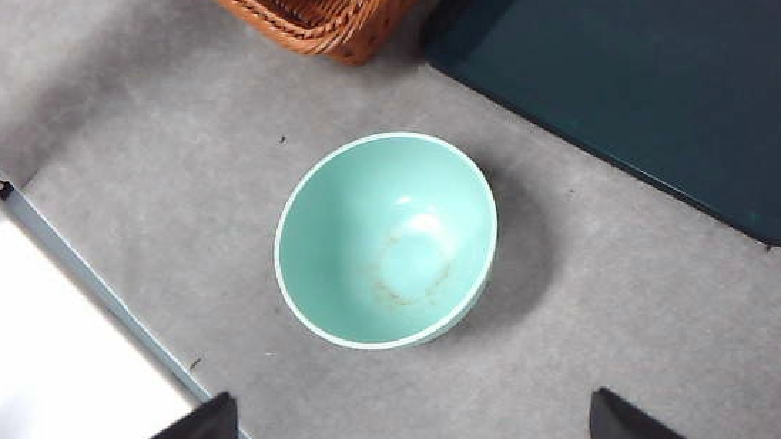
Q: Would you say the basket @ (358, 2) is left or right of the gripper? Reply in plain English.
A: Left for the basket @ (358, 2).
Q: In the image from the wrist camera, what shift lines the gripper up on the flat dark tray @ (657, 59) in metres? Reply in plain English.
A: Translate 0.143m right and 0.044m up.
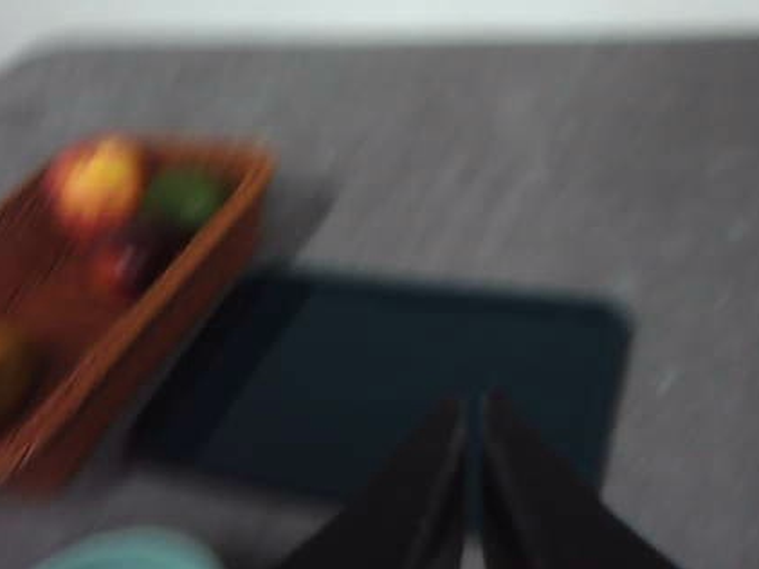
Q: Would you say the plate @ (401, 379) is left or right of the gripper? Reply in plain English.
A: Left for the plate.
